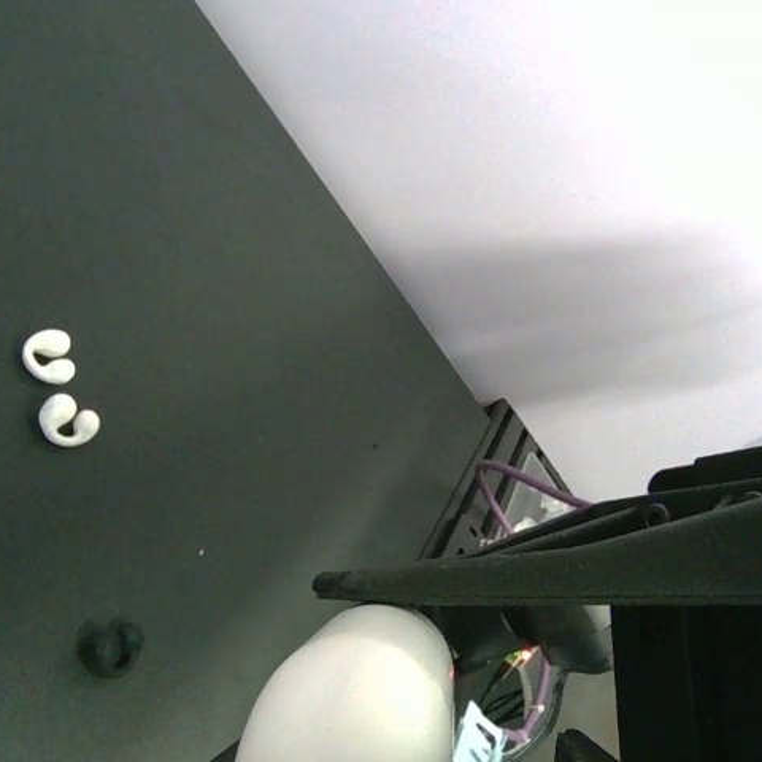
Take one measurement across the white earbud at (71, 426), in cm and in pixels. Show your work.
True size ≈ 2.7 cm
Edge pixels: (41, 407), (90, 438)
Size in the image = √((90 − 41)² + (438 − 407)²) = 58 px
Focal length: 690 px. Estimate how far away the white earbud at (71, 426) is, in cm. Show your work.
Depth = focal length × true size ÷ size in the image = 690 × 2.7 ÷ 58 = 32.1 cm
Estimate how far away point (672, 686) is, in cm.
13.4
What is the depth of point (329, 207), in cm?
65.4
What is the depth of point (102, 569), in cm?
32.2
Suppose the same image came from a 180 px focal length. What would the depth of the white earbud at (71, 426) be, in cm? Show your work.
Depth = focal length × true size ÷ size in the image = 180 × 2.7 ÷ 58 = 8.4 cm
